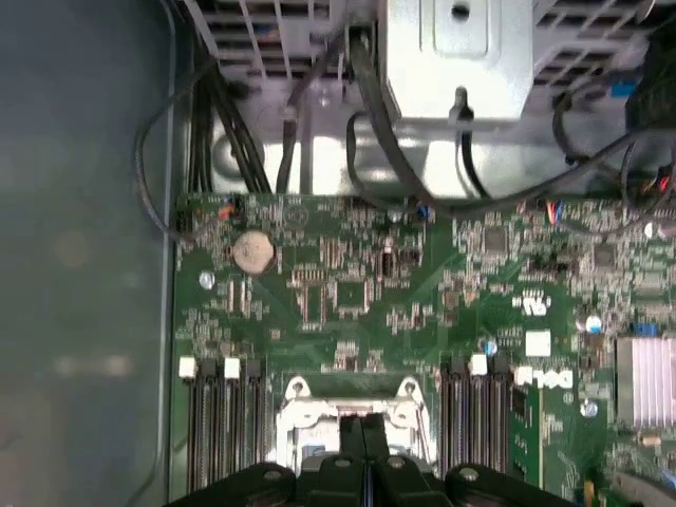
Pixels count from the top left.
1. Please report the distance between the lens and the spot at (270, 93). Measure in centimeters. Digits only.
23.4
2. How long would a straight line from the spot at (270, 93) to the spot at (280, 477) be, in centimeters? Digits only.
19.9
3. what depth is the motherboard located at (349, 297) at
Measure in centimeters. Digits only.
21.3
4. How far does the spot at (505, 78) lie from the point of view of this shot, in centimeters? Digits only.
13.5
